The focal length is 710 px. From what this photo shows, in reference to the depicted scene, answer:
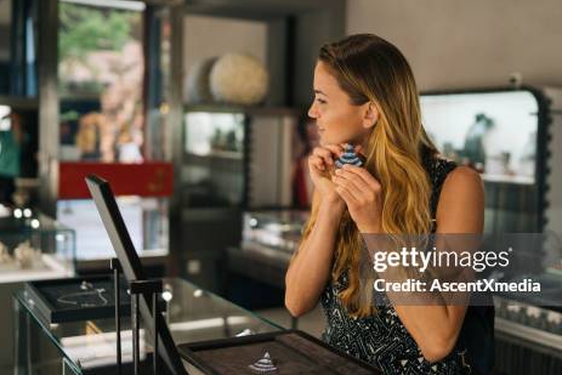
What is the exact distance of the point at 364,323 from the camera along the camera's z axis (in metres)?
1.49

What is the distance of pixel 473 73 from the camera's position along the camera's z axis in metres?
4.81

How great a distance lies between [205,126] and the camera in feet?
18.6

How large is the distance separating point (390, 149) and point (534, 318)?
1.80 metres

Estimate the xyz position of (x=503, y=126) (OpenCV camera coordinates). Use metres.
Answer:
(1.35, -0.37, 4.28)

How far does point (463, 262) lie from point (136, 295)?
2.09 ft

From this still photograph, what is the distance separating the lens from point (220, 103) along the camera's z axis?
554cm

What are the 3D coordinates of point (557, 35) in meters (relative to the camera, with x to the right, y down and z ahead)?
(1.67, -0.92, 4.25)

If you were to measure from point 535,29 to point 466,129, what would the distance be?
74 centimetres

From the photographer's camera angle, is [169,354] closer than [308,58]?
Yes

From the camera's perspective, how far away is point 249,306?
5.93 m

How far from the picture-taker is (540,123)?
3.89 meters

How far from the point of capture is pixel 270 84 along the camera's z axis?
627 cm

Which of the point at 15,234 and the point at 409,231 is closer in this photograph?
the point at 409,231

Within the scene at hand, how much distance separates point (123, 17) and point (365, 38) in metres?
4.19

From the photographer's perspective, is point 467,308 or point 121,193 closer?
point 467,308

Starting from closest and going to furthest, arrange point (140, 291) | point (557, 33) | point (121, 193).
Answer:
point (140, 291) < point (557, 33) < point (121, 193)

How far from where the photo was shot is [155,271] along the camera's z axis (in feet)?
18.0

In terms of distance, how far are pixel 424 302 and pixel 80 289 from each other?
1.21 meters

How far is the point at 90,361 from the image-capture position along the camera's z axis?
5.02ft

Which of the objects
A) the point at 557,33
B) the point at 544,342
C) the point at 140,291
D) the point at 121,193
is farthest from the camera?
the point at 121,193

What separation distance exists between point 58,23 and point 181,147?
49.0 inches

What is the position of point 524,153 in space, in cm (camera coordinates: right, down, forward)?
(143, -20, 412)
